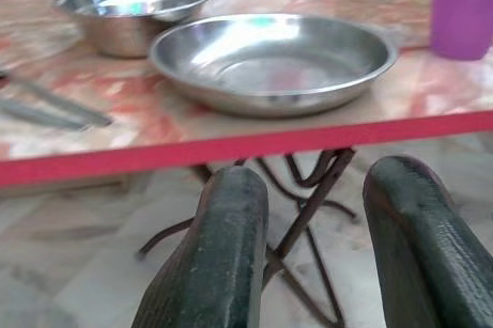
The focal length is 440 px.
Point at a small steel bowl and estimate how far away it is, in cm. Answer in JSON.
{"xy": [253, 64], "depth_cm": 38.5}
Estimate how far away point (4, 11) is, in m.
0.583
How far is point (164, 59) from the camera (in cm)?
35.6
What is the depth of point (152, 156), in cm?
28.3
